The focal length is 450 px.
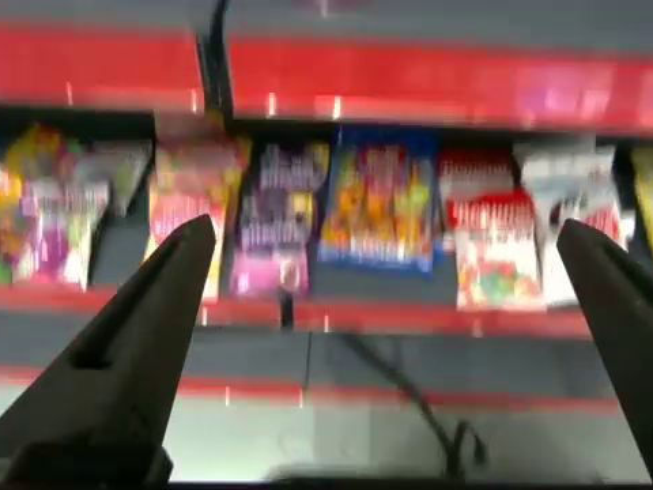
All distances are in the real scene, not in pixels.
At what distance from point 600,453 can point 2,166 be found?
50.83 inches

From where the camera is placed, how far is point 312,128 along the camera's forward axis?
0.697 metres

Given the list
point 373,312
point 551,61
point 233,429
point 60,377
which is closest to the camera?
point 60,377

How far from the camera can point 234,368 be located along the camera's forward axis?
921 mm

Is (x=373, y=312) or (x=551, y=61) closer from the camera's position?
(x=551, y=61)

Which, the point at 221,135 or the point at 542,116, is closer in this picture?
the point at 542,116

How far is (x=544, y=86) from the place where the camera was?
0.244 metres

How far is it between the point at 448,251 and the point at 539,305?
145mm

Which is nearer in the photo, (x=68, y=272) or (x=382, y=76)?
(x=382, y=76)

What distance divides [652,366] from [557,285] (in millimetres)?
572

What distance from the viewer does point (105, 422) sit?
0.230 ft

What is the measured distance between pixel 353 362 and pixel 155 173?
0.530m

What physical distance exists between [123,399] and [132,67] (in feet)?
0.772

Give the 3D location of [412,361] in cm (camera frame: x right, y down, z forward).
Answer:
(18.5, 24.9, 93.4)

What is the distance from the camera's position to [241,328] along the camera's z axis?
0.950m

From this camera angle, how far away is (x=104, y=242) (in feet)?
2.103

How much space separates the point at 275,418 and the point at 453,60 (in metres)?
0.898

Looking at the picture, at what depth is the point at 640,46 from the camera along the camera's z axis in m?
0.232

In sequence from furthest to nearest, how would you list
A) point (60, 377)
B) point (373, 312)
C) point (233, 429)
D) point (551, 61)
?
point (233, 429) > point (373, 312) > point (551, 61) > point (60, 377)

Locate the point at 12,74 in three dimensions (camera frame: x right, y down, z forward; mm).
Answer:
(-182, -99, 270)

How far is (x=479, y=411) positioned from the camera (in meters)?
0.979

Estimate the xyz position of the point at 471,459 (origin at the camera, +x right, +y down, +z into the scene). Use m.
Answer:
(0.318, 0.470, 0.941)

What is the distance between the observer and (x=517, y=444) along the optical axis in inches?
37.61
